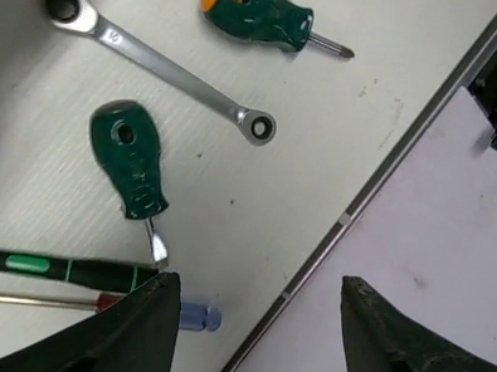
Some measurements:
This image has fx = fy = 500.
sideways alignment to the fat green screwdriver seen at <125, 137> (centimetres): left 7
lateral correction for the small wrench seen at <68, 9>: left
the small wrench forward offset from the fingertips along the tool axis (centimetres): 16
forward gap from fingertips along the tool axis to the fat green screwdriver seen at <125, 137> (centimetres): 11
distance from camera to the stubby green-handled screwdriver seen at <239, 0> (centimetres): 25
